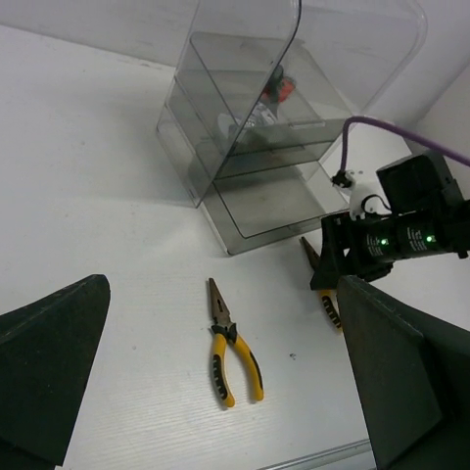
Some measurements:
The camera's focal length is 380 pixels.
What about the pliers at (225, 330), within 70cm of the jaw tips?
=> Yes
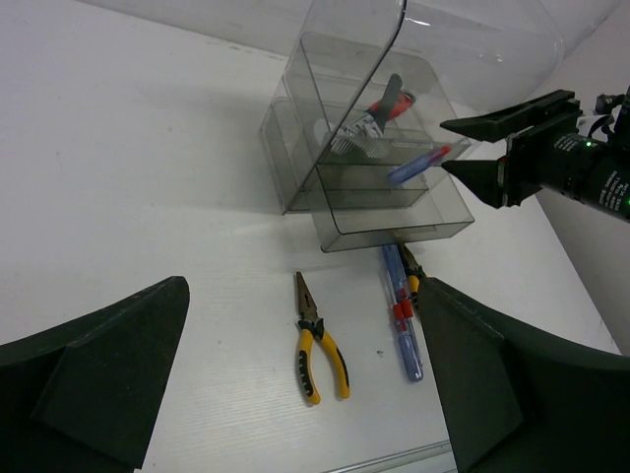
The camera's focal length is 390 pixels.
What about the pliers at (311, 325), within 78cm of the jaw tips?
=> Yes
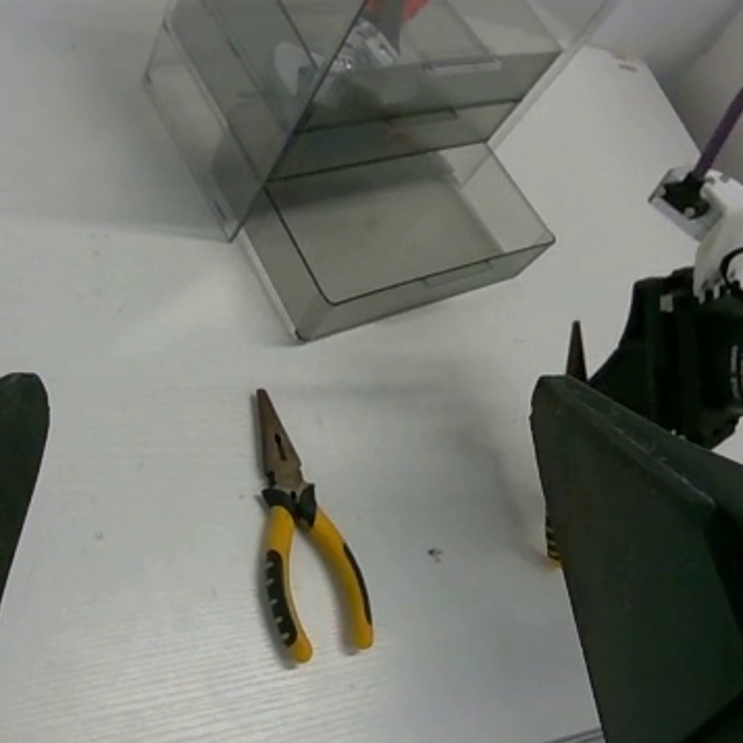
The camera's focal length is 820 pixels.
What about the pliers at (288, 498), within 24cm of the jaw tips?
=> No
